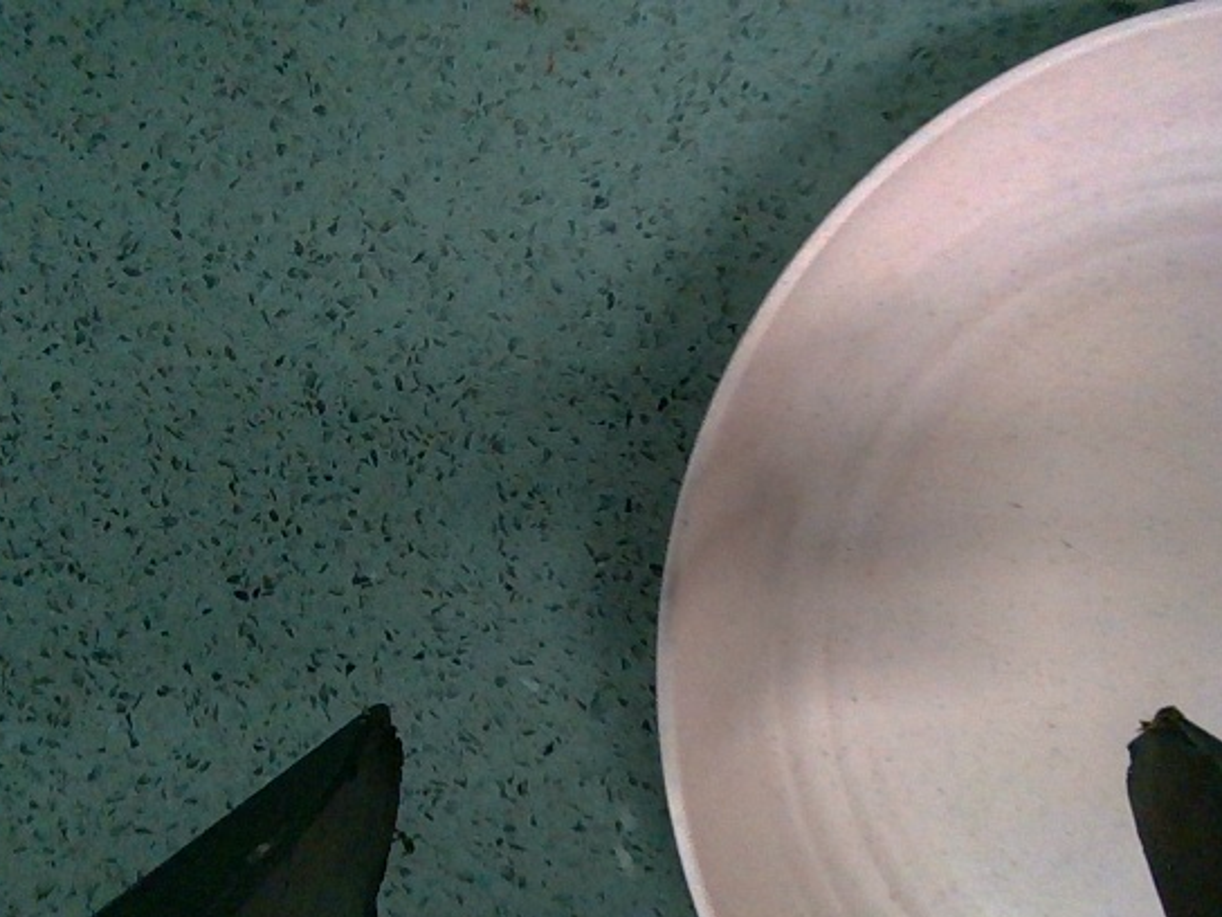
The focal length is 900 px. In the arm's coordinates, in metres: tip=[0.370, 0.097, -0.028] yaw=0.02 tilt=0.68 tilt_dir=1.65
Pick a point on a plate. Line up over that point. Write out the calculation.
Plate: at (1047, 466)
Spot straight below the gripper: (745, 725)
Error right in the image ≈ 0.056 m
Error up in the image ≈ 0.048 m
Image right, in the arm's axes = (cos(yaw), sin(yaw)) = (cos(0.02), sin(0.02)) = (1.000, 0.020)
Image up, in the arm's axes = (-sin(yaw), cos(yaw)) = (-0.020, 1.000)
Move = error right × image right + error up × image up = 0.056 × (1.000, 0.020) + 0.048 × (-0.020, 1.000) = (0.055, 0.049) m
Target = tip + move = (0.370, 0.097) + (0.055, 0.049) = (0.425, 0.146) m
Length of the move = √(0.055² + 0.049²) = 0.074 m
Already lined up (within 0.02 m)? 0.074 ≥ 0.02, so no
